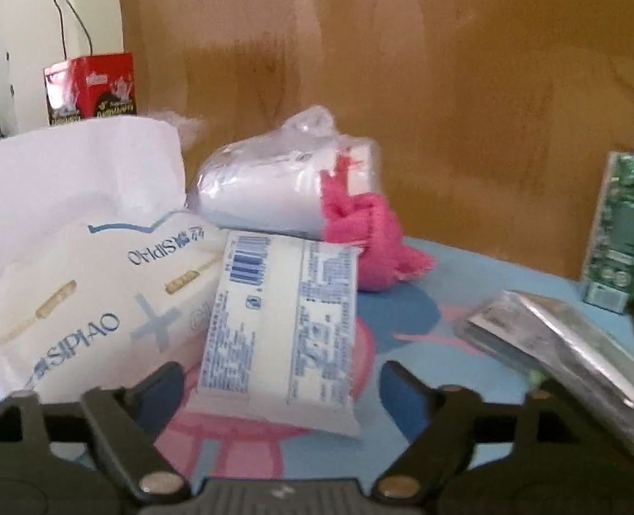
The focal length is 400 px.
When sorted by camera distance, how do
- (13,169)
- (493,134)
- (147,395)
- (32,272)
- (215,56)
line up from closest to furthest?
(147,395)
(13,169)
(32,272)
(493,134)
(215,56)

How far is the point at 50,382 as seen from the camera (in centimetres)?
12.7

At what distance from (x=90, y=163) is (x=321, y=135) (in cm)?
23.7

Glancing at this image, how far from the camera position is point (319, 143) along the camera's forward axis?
33.8cm

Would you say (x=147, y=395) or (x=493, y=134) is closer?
(x=147, y=395)

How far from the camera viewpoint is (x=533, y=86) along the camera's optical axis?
293 mm

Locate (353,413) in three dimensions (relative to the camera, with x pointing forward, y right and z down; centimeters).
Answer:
(17.8, 1.8, 7.3)

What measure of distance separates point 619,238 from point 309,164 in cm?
25.4

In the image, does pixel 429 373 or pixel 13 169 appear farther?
pixel 429 373

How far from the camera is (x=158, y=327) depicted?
0.565ft

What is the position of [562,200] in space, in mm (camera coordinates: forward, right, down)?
(320, 228, -55)

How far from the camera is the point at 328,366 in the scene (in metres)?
0.176

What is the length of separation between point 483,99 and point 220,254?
0.888 feet

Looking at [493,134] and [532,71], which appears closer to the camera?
[532,71]

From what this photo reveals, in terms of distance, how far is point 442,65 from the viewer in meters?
0.328

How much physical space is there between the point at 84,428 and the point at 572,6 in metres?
0.401

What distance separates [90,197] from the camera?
16.8cm

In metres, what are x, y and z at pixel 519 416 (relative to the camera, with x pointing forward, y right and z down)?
(0.075, 0.045, 0.034)

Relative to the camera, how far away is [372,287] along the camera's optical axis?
265 millimetres

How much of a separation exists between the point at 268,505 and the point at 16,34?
30.04 inches

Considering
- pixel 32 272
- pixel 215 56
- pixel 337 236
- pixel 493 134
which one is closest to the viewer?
pixel 32 272

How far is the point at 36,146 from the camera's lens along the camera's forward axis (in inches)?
5.12
